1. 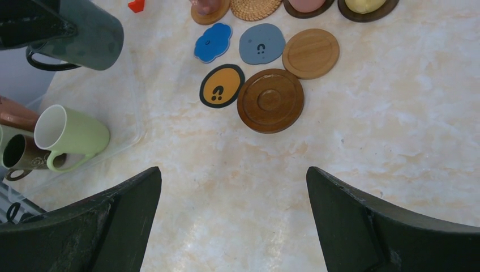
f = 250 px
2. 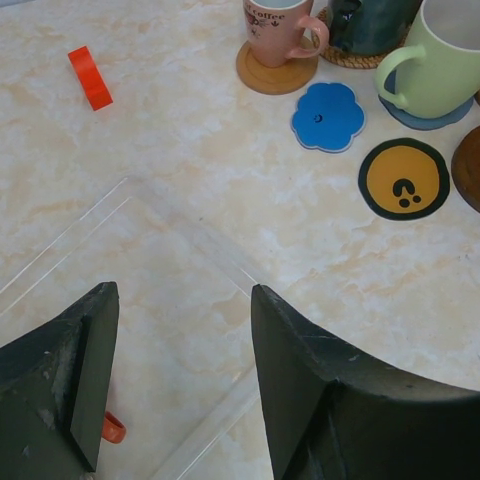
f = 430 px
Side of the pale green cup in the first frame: left.
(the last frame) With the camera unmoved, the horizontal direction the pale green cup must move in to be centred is left.
